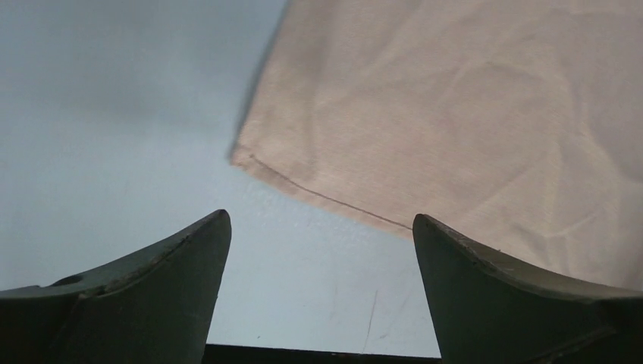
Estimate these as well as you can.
[request] The spot at pixel column 309, row 209 nearer to the lens than the spot at pixel column 160, row 189?
[reply] nope
[request] The spot at pixel column 167, row 69 nearer to the lens than the spot at pixel column 481, row 137?
[reply] yep
[request] The spot at pixel column 328, row 182 nearer to the lens than the spot at pixel column 328, row 45?
[reply] nope
[request] Estimate depth: the spot at pixel column 334, row 302. [cm]
[reply] approx. 26.6 cm
[request] Estimate the real-world distance between the spot at pixel column 328, row 182 and the spot at pixel column 481, row 137. [cm]
[reply] approx. 11.9 cm
